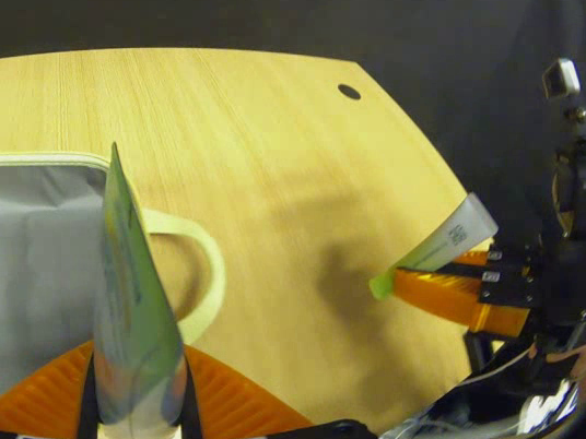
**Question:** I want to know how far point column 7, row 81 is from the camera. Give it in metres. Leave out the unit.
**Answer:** 0.388

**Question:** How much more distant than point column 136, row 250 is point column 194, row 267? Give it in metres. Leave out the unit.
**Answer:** 0.266

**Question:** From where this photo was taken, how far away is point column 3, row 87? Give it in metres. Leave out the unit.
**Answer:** 0.379

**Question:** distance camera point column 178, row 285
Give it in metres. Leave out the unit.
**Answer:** 0.338

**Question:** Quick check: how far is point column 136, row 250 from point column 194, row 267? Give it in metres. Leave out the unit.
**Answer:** 0.277

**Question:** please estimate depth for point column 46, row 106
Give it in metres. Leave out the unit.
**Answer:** 0.401

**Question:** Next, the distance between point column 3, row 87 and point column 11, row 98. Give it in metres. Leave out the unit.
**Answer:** 0.041

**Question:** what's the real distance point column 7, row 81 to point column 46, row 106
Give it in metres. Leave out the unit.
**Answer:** 0.116

